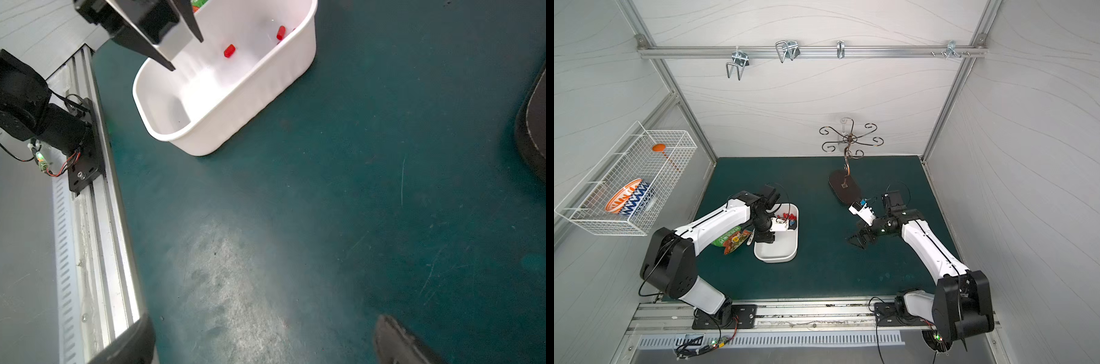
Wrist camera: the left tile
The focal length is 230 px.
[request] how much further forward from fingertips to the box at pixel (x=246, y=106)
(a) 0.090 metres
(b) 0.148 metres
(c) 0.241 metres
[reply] c
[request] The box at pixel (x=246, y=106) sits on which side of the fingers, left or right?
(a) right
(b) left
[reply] b
